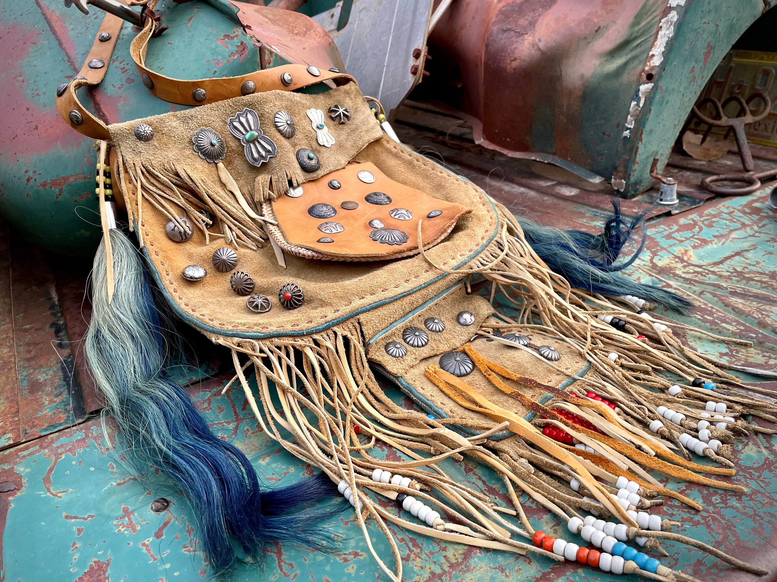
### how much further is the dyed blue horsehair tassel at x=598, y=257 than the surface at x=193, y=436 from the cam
0.185 m

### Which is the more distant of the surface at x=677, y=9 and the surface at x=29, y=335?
the surface at x=677, y=9

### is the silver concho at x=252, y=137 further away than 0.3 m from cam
yes

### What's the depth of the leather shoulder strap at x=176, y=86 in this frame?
0.715 m

